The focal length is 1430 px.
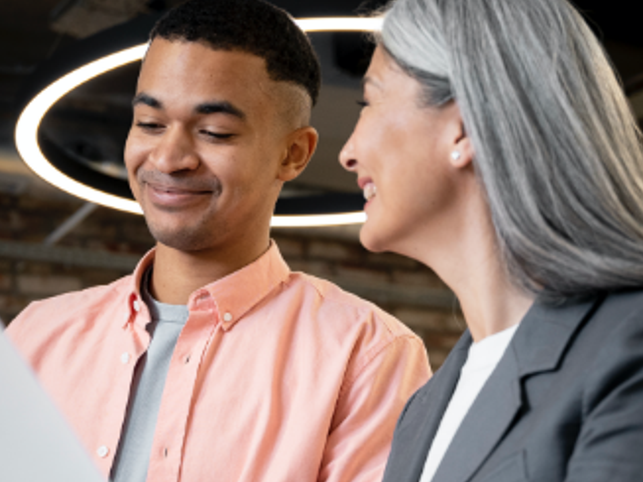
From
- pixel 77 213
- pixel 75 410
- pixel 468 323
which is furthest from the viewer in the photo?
pixel 77 213

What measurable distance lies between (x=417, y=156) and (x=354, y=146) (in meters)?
0.10

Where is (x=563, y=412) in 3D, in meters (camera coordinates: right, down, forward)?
(0.19, 0.13, 1.13)

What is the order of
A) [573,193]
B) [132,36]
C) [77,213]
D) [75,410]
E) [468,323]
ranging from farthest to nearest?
[77,213] > [132,36] > [75,410] > [468,323] > [573,193]

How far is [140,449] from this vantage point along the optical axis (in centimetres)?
171

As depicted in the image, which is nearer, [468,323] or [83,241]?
[468,323]

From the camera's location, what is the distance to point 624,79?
4492 millimetres

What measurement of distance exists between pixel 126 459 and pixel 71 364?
0.56 feet

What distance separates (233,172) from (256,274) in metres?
0.14

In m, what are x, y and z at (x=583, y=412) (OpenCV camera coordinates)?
(0.20, 0.13, 1.12)

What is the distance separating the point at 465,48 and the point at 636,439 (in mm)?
426

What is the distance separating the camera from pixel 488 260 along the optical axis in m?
1.37

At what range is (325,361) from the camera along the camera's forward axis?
1.71 meters

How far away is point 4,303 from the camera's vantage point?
6330 mm

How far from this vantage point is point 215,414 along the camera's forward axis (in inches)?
66.2

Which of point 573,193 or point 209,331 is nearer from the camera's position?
point 573,193

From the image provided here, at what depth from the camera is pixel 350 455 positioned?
1624 mm

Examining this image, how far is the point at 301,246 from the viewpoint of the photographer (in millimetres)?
6903

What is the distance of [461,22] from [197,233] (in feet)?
1.86

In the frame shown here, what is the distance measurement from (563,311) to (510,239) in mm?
85

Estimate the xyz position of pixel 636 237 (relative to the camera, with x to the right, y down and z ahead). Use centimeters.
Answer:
(27, 0, 123)

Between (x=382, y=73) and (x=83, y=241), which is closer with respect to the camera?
(x=382, y=73)

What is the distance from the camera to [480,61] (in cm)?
130
